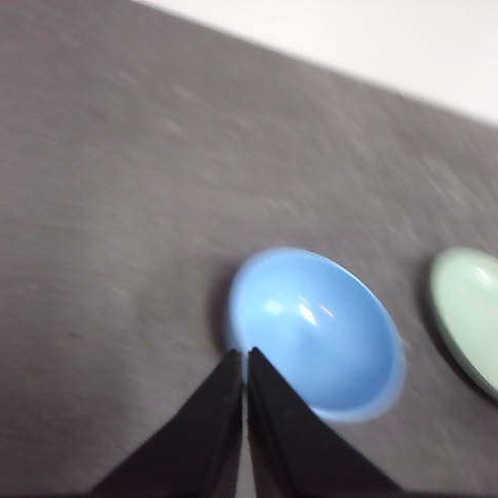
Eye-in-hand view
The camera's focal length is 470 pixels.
sideways offset the blue bowl at 316,332 vs gripper
[millimetres] Roughly is fine. Number only. Positive means right. +58
If we only count the gripper's forward direction, how far is the blue bowl at 316,332 from the fingertips? [millimetres] Roughly is fine. Number only. 234
